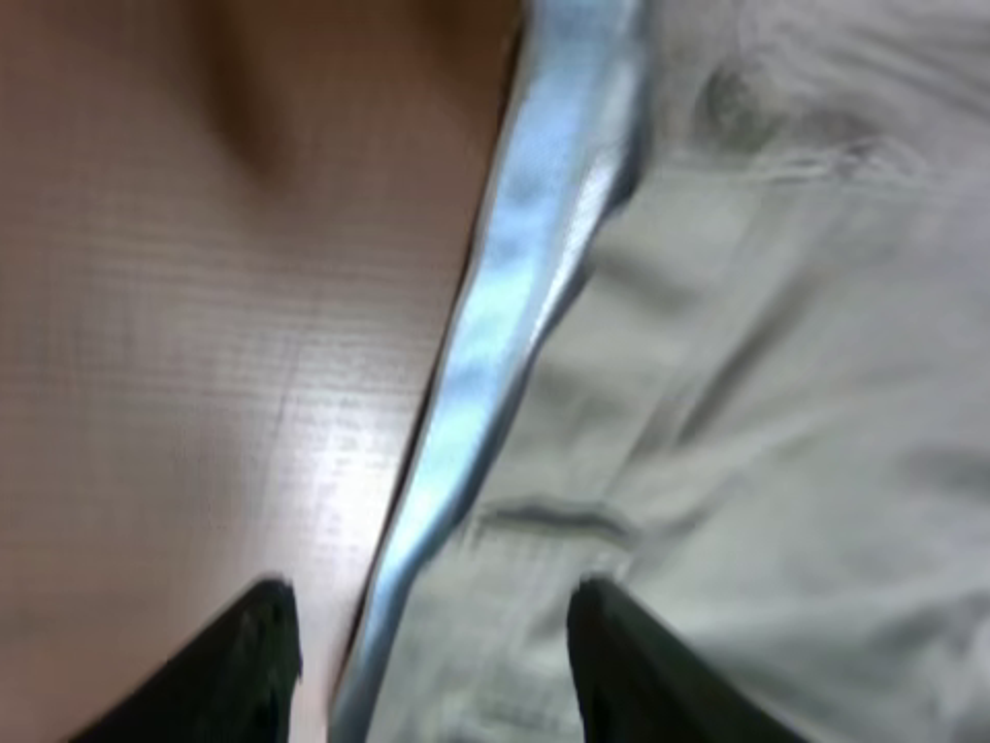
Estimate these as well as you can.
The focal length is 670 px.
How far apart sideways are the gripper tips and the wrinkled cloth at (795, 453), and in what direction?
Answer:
10.7 centimeters right or so.
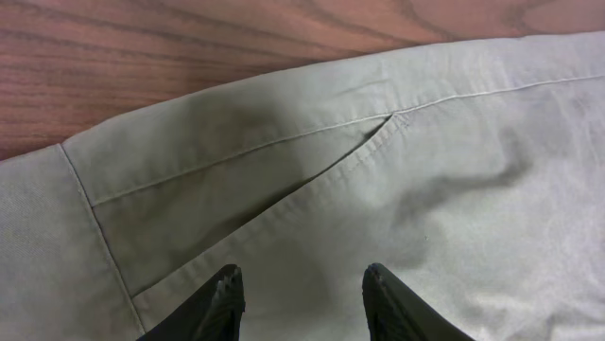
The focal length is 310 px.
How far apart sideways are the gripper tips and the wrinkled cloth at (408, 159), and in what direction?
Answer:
6.4 centimeters right or so.
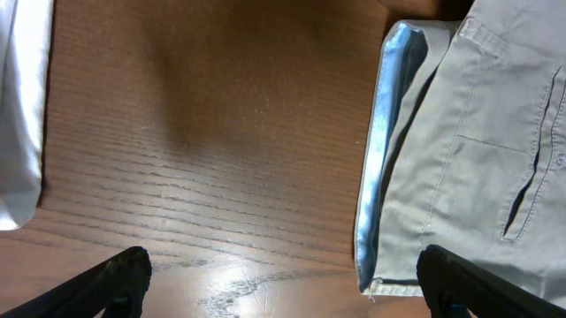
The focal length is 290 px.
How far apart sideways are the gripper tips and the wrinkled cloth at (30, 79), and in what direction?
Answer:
13.5 centimeters left or so.
